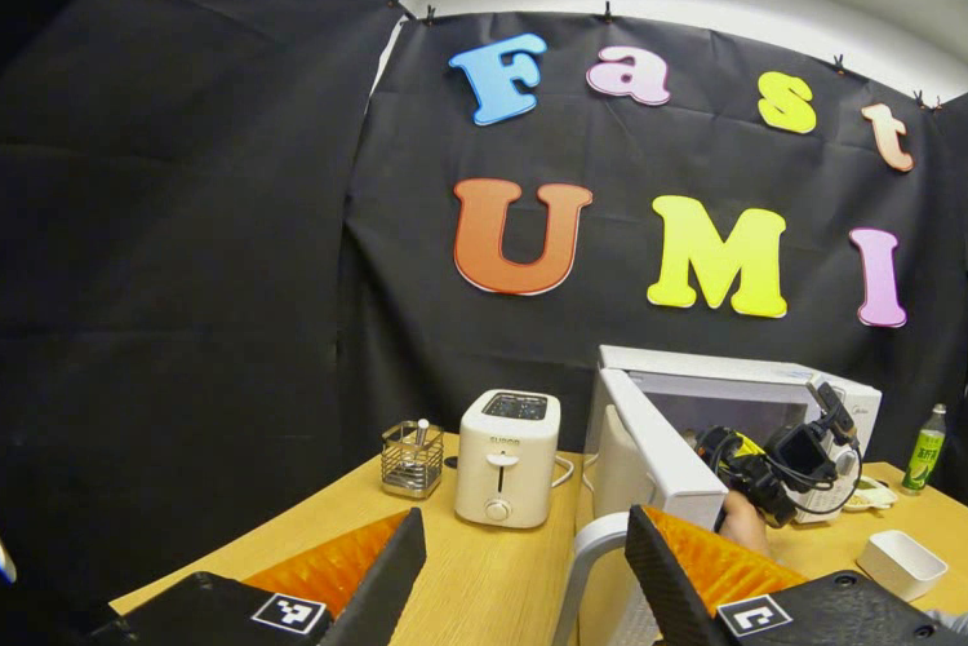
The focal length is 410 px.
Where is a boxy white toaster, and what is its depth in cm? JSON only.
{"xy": [511, 420], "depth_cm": 46.7}
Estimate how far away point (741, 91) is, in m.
0.806
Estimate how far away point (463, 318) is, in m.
0.865
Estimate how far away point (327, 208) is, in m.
0.763
